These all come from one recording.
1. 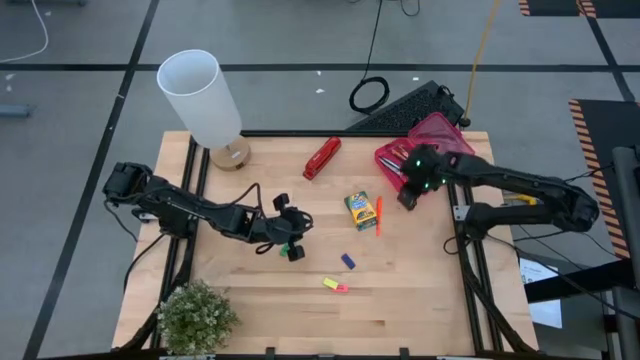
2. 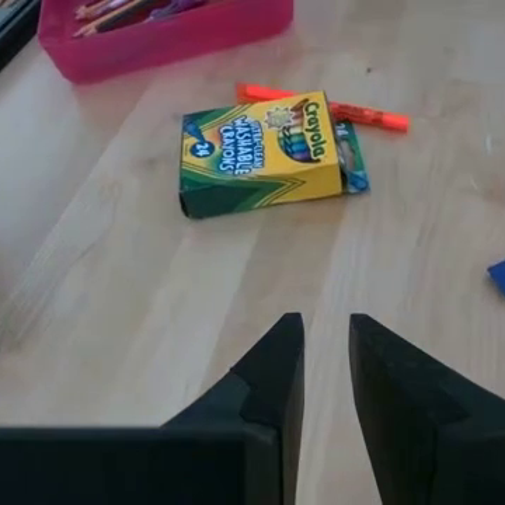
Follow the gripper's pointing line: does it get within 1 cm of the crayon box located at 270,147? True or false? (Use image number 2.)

False

